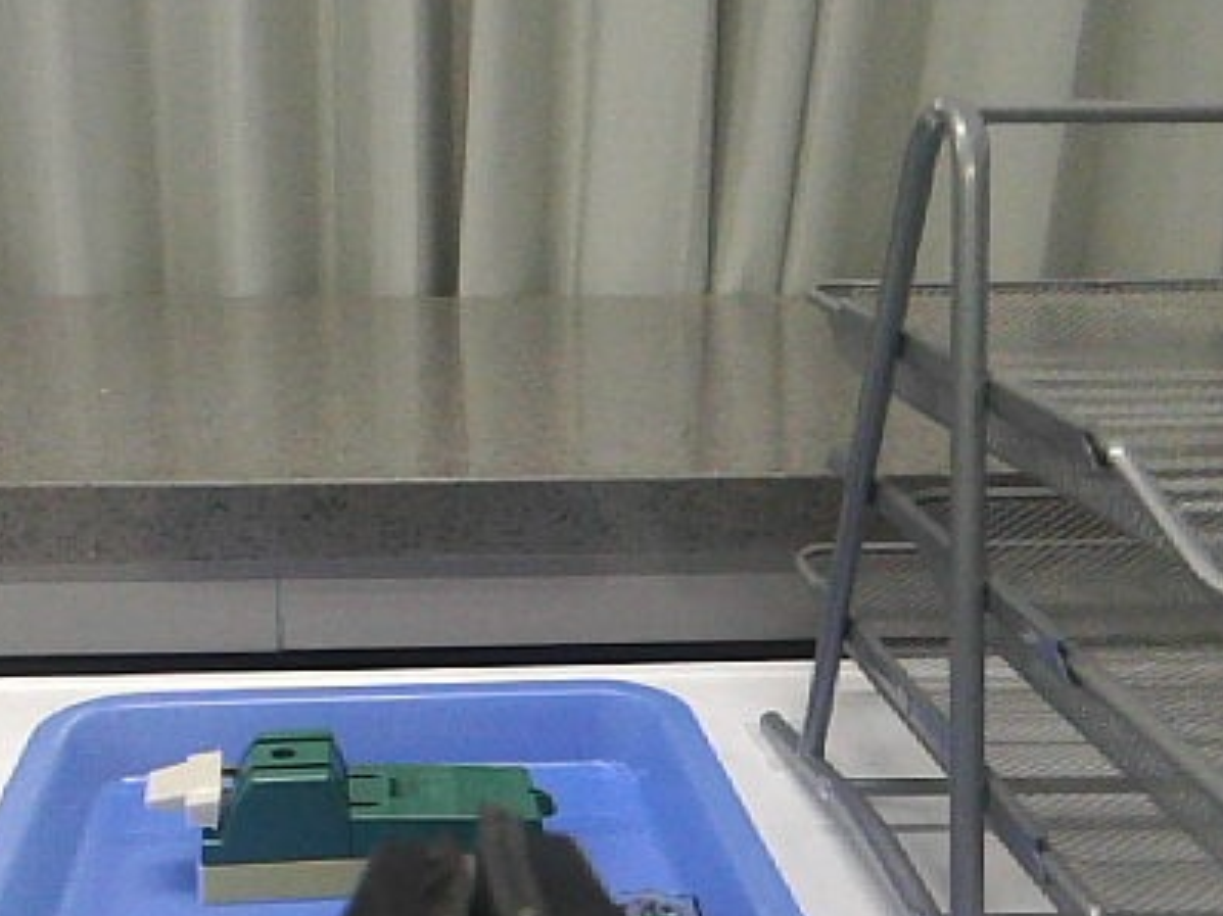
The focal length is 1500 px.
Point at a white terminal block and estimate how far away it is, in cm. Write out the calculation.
Pixel: (194, 782)
Edge pixels: (145, 788), (222, 788)
Apparent size = 222 - 145 = 77 px
Physical size ≈ 2.8 cm
Depth = focal length * physical size / apparent size = 1500 * 2.8 / 77 = 54.5 cm
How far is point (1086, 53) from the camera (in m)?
1.313
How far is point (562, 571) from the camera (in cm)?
72.6
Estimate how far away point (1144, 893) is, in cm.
51.0
